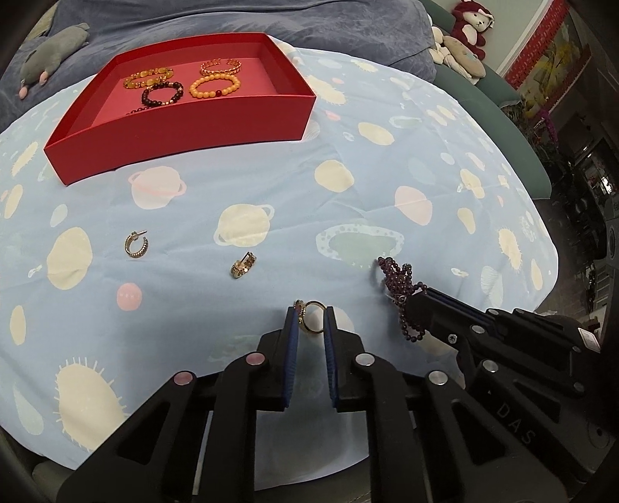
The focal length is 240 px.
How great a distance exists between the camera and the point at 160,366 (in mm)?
104

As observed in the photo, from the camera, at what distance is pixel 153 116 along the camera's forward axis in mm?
125

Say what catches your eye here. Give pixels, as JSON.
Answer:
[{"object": "gold ring", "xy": [312, 322]}]

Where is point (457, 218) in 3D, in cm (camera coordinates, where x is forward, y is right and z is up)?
(22.0, 15.9, 3.6)

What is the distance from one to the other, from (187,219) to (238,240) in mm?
41

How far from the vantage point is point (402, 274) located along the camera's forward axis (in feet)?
0.464

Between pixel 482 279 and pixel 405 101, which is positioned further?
pixel 405 101

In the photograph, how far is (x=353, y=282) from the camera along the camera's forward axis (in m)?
0.157

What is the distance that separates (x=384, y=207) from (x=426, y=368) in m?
0.135

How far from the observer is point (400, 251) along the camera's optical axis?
0.587 feet

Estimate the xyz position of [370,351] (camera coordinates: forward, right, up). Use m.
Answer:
(0.139, 0.038, -0.063)

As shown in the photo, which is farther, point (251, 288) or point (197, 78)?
point (197, 78)

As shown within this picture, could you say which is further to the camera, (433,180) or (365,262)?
(433,180)

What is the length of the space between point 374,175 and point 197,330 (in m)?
0.194

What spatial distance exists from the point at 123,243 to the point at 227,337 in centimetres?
9.7

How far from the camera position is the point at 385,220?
18.9 cm

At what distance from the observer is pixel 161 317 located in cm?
11.7

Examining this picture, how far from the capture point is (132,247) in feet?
0.419
